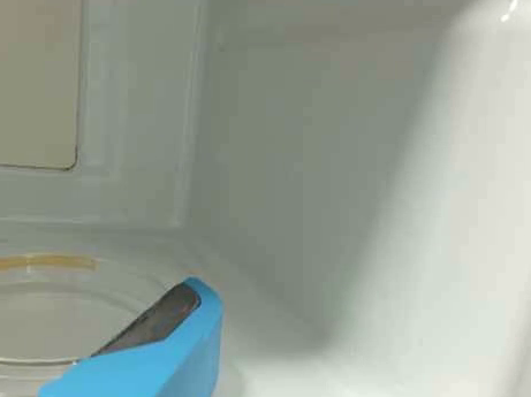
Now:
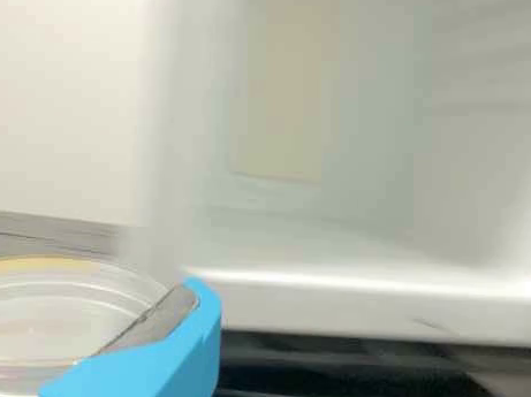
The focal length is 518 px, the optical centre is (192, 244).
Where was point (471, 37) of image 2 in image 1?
out of view
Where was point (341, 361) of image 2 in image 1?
out of view
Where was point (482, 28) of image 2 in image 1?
out of view
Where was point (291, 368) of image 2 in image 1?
out of view
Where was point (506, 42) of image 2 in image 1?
out of view
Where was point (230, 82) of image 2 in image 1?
out of view
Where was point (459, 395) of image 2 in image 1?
out of view
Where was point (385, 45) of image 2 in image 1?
out of view
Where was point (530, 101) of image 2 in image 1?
out of view
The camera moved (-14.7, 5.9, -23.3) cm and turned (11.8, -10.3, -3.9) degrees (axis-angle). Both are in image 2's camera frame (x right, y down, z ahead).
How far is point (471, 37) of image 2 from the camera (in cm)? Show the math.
Same point in image 1: out of view, so can't triangulate
Depth ~ 46.6 cm
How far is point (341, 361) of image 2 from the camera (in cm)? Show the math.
Same point in image 1: out of view, so can't triangulate
Depth ~ 34.8 cm
